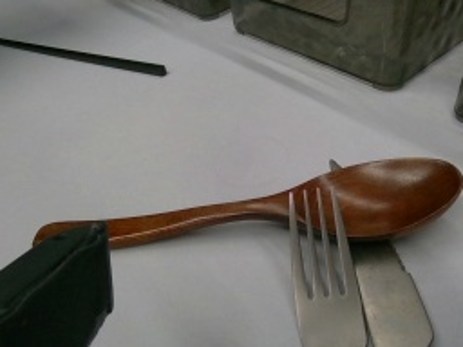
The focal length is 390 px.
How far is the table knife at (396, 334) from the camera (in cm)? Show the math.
Real size ~ 2.1 cm
Edges: (371, 340), (430, 326)
Size in pixels = sqrt((430 - 371)**2 + (340 - 326)**2) = 61 px
Depth = focal length * real size / size in pixels = 390 * 2.1 / 61 = 13.4 cm
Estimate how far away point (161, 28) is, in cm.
33.4
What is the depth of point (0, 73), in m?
0.315
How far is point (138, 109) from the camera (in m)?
0.252
